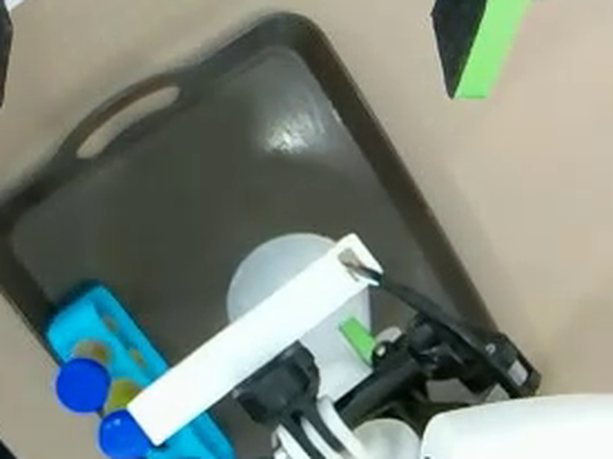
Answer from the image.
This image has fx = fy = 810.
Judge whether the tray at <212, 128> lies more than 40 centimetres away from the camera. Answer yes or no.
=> yes
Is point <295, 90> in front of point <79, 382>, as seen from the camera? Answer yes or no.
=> no
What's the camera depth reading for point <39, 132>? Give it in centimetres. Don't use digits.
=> fifty-five centimetres
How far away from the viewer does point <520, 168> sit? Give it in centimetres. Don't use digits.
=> sixty-one centimetres
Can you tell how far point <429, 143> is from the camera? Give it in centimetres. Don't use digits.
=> fifty-nine centimetres
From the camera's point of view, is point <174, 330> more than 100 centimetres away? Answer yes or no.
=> no
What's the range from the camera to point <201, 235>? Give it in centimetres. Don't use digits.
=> fifty-eight centimetres
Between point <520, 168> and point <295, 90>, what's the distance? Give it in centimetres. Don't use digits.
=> eighteen centimetres
